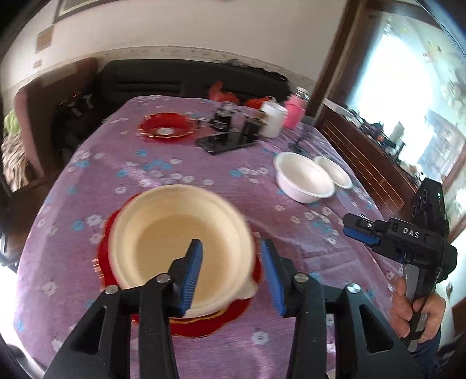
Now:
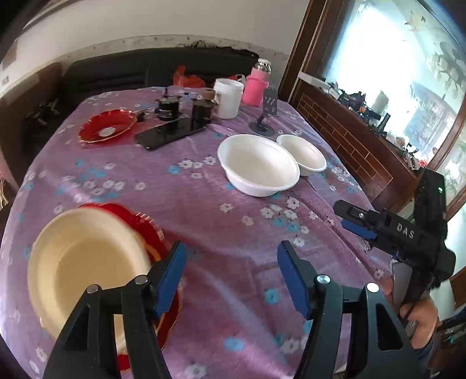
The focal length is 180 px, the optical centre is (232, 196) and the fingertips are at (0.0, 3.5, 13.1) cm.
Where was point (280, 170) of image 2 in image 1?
[320, 183]
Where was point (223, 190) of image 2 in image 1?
[276, 194]
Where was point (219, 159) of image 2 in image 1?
[276, 169]
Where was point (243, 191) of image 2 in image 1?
[292, 197]
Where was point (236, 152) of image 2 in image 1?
[287, 165]
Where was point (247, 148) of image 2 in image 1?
[295, 163]
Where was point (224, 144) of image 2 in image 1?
[278, 158]
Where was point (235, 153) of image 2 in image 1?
[287, 166]
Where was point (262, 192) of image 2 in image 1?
[307, 198]
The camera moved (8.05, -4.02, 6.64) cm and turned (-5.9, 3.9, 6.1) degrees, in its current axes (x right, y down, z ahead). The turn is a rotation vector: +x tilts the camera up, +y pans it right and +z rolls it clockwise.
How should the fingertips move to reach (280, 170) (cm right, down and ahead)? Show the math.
Match in image 1: (320, 183)
Lens distortion: too large to triangulate
Estimated depth ≈ 34.6 cm
Right of the camera ≈ 9.6 cm
Down from the camera ≈ -5.2 cm
Offset = (right, down, depth) - fingertips = (9.6, -5.2, 34.6) - (0.0, 3.5, 13.1) = (9.6, -8.7, 21.5) cm
If I closed now, would that point be between the fingertips? no
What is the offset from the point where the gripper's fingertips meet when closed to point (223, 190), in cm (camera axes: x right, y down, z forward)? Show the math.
Match in image 1: (276, 194)
Lens distortion: small
With the camera's turn undone = (276, 194) rotated by (5.9, -3.9, -6.1) degrees = (262, 172)
Disparity in x = 262 - 223 = 39 px
Pixels from centre = 262 - 232 = 30 px
Depth = (focal length × move right - pixels from centre × move ahead) / disparity = (180 × 8.05 - 30 × 6.64) / 39 = (1449 - 199.2) / 39 = 1249.8 / 39 = 32.0 cm
Right of the camera = (x - centre x) × depth / focal length = (223 - 232) × 32.0 / 180 = -1.6 cm
Down from the camera = (y - centre y) × depth / focal length = (190 - 196) × 32.0 / 180 = -1.1 cm
Offset = (right, down, depth) - fingertips = (-1.6, -1.1, 32.0) - (0.0, 3.5, 13.1) = (-1.6, -4.6, 18.9) cm
If I closed now, would that point be between the fingertips? no
